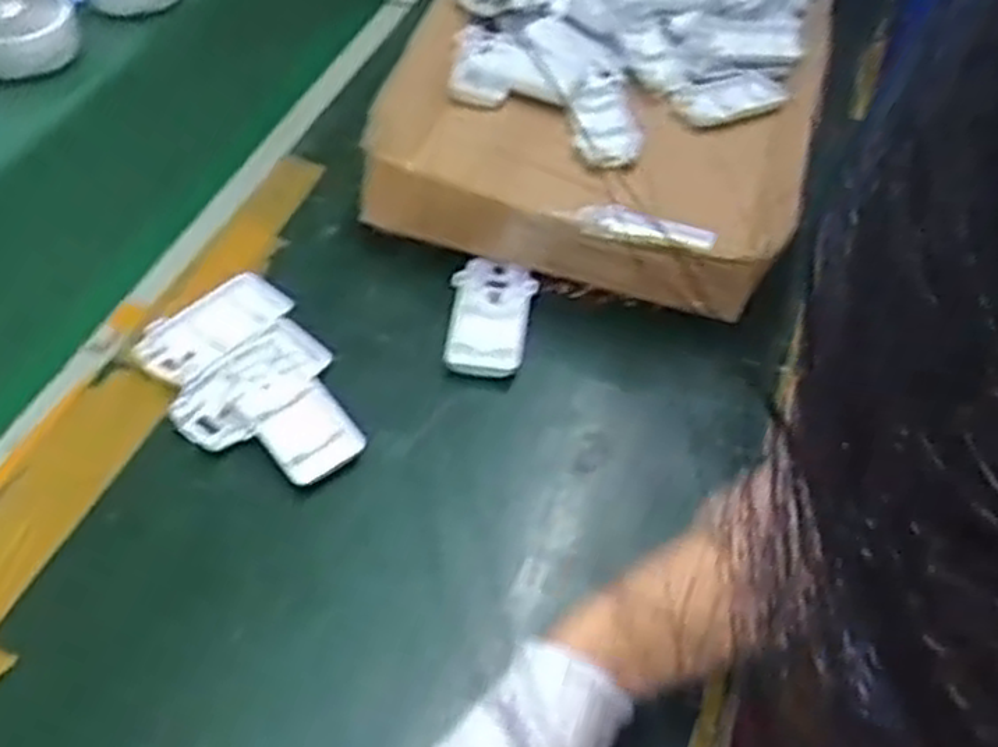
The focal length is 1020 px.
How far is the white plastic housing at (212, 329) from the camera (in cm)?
64.6
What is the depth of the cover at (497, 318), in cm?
67.9
